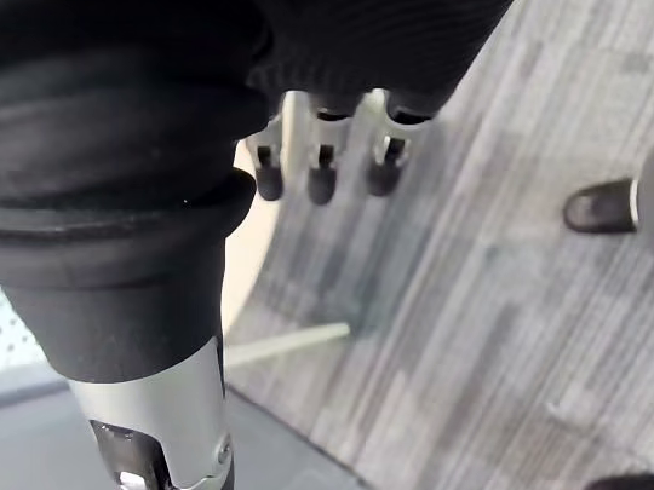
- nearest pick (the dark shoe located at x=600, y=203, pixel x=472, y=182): the dark shoe located at x=600, y=203
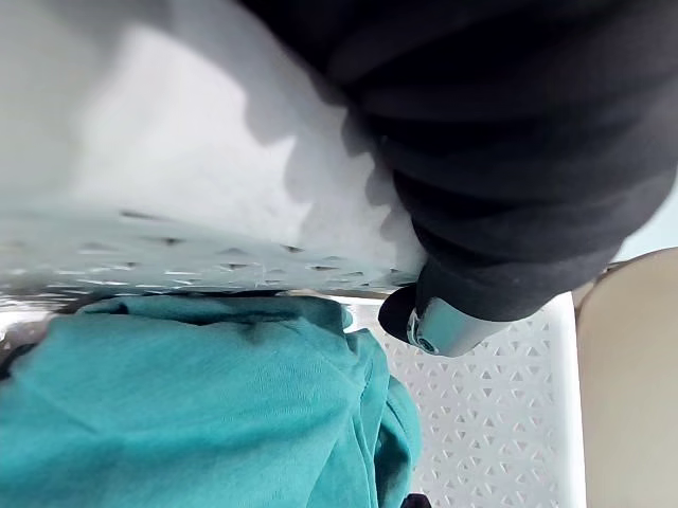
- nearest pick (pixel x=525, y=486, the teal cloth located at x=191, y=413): the teal cloth located at x=191, y=413
